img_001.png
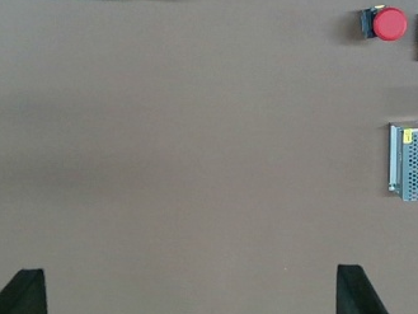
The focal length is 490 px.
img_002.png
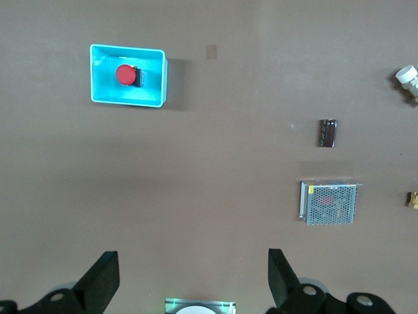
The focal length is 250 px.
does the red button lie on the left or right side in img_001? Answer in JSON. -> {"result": "right"}
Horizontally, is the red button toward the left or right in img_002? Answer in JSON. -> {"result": "left"}
